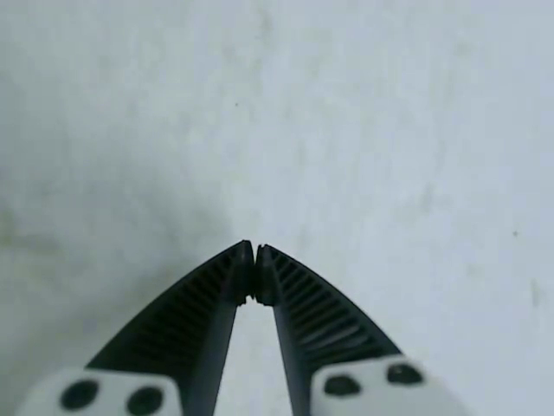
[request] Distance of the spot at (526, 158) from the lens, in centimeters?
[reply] 22.4 centimeters.
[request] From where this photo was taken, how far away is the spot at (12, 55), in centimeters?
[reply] 12.8 centimeters.
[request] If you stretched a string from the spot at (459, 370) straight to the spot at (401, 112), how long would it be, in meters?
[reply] 0.142 meters.
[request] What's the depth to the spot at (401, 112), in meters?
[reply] 0.189 meters.
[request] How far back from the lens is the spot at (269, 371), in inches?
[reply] 6.7 inches.
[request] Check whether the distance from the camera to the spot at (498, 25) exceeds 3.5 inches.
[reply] Yes.
